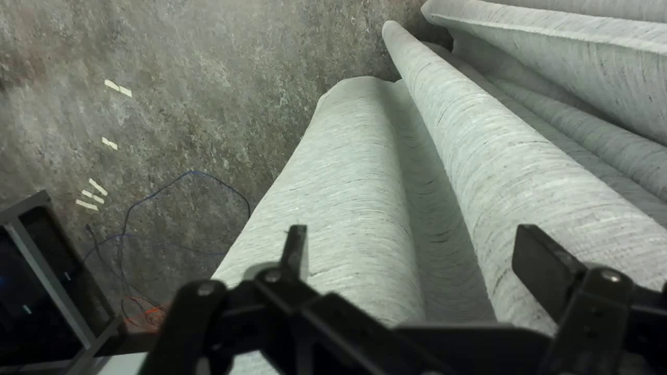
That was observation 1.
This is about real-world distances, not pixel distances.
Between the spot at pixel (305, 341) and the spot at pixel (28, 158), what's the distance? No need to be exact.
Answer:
Around 2.5m
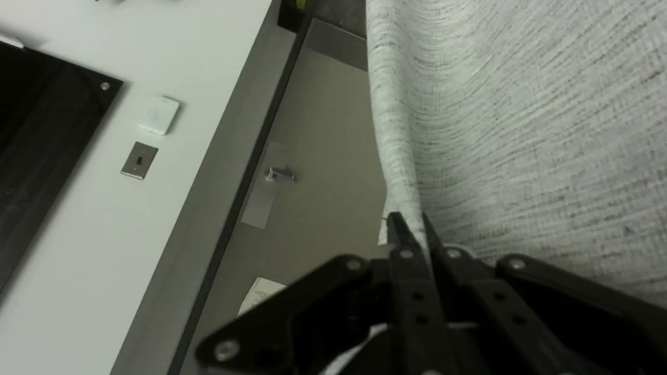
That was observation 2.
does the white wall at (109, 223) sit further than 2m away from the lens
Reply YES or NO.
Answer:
NO
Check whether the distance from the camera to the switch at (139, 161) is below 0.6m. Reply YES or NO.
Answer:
NO
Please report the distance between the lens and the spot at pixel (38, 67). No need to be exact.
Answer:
Around 1.2m
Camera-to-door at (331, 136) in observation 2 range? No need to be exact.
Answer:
Around 1.9m
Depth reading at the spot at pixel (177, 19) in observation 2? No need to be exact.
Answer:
Around 1.4m
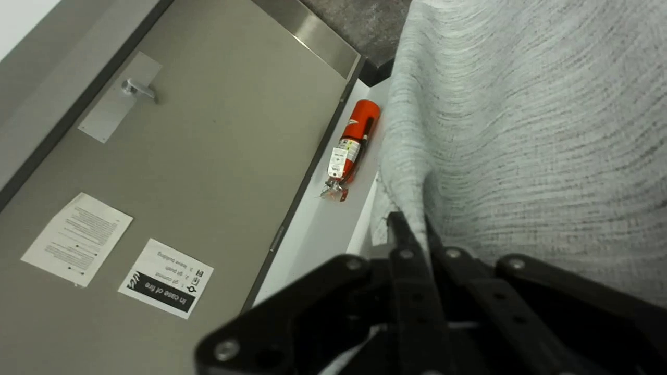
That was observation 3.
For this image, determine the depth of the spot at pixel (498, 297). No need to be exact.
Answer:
Around 0.1m
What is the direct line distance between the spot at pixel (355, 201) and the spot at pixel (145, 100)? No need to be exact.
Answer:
Around 1.0m
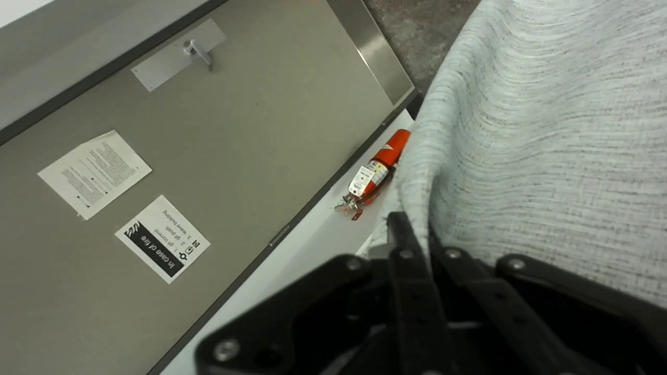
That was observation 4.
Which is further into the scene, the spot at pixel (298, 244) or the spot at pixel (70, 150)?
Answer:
The spot at pixel (298, 244)
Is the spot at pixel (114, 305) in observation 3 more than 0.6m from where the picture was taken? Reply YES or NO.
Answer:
YES
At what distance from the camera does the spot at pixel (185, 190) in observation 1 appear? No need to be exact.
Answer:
Around 1.9m
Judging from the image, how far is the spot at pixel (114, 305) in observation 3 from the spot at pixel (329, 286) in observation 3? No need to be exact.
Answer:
Around 1.6m
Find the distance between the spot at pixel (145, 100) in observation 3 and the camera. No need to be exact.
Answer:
Around 1.6m
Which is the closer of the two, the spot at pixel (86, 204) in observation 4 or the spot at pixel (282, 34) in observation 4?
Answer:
The spot at pixel (86, 204) in observation 4
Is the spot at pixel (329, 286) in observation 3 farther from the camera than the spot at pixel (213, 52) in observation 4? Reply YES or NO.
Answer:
NO
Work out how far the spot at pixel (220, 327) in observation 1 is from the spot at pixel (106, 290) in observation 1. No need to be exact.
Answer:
Around 2.6m
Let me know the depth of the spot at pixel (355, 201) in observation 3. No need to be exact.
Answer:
Around 1.6m
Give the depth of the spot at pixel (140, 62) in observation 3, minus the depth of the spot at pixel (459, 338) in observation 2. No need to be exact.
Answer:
1.5m
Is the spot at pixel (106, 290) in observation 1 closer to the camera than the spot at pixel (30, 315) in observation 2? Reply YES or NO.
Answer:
NO
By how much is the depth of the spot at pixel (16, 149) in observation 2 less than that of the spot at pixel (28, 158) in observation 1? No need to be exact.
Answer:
0.9m
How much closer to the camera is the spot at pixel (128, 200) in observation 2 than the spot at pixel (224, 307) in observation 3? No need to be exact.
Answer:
0.5m
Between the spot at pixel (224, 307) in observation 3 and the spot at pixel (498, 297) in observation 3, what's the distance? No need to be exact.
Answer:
Around 1.7m
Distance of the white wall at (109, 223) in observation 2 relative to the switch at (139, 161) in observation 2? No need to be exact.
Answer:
Around 0.2m
